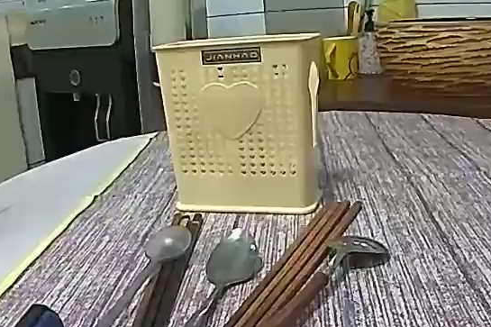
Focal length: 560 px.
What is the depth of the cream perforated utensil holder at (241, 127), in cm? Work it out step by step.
Physical size: about 13.6 cm
Edges: (167, 124), (318, 124)
Apparent size = 318 - 167 = 151 px
Depth = focal length * physical size / apparent size = 560 * 13.6 / 151 = 50.4 cm
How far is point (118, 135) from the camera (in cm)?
110.6
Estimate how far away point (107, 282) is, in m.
0.38
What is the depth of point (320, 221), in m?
0.46
